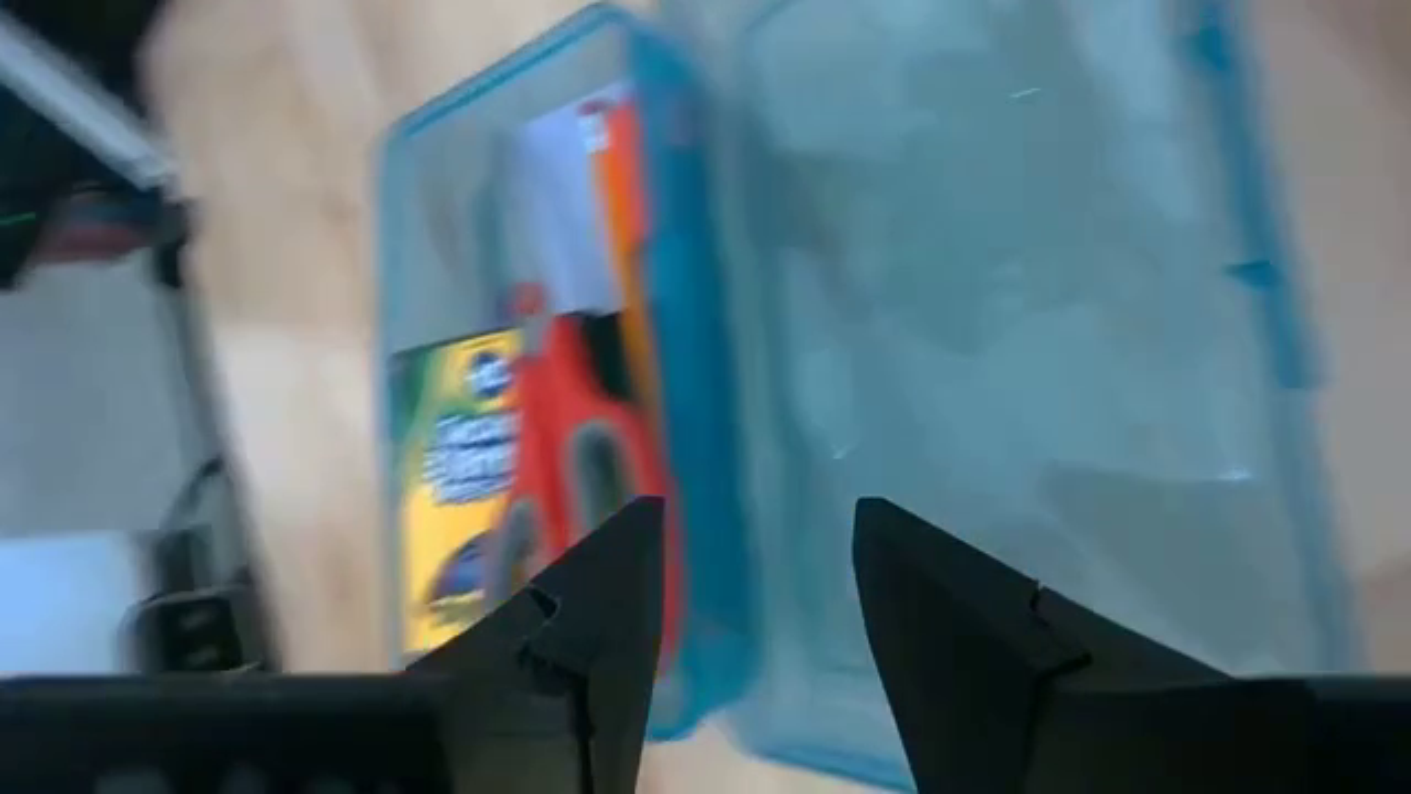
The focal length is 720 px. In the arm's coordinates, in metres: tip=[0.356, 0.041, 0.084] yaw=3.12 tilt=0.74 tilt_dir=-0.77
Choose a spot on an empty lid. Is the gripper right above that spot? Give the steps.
Empty lid: pixel (995, 331)
Spot straight below the gripper: (947, 512)
Gap right in the picture ≈ 0.014 m
Gap up in the picture ≈ 0.046 m
Picture right, in the arm's axes = (cos(yaw), sin(yaw)) = (cos(3.12), sin(3.12)) = (-1.000, 0.022)
Picture up, in the arm's axes = (-sin(yaw), cos(yaw)) = (-0.022, -1.000)
Move = gap right · picture right + gap up · picture up = 0.014 · (-1.000, 0.022) + 0.046 · (-0.022, -1.000) = (-0.015, -0.046) m
Goal = tip + move = (0.356, 0.041) + (-0.015, -0.046) = (0.341, -0.005) m
Length of the move = √((-0.015)² + (-0.046)²) = 0.048 m
Lined up (within 0.02 m)? 0.048 ≥ 0.02, so no
